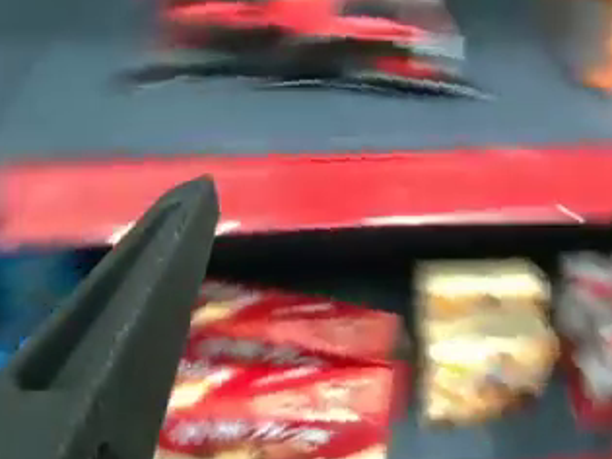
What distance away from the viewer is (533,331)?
2.133 feet

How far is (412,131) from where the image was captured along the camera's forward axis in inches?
14.85

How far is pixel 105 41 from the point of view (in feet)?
1.45

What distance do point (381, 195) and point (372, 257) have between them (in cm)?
42.6

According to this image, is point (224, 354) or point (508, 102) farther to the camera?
point (224, 354)

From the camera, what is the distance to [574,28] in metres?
0.46

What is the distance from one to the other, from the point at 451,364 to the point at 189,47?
1.384ft

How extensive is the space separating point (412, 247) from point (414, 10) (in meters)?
0.46

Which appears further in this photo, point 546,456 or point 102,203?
point 546,456

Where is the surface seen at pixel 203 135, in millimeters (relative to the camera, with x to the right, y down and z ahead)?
(-55, -53, 372)

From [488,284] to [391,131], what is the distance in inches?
13.48

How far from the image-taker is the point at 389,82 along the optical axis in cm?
39.0

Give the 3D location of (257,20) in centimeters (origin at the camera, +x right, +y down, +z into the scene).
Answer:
(-2.5, -11.7, 36.4)

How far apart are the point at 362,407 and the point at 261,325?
0.431 feet

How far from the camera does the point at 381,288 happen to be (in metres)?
0.77

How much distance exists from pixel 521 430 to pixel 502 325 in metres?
0.14

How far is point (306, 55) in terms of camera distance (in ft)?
1.23

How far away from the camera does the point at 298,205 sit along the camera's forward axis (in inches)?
14.83

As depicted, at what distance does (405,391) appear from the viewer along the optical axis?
0.72 metres

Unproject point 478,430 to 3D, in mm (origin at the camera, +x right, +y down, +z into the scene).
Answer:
(197, 229, 697)

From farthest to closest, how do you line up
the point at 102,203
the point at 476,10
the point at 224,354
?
the point at 224,354, the point at 476,10, the point at 102,203

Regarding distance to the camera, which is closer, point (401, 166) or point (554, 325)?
point (401, 166)

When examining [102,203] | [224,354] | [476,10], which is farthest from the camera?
[224,354]
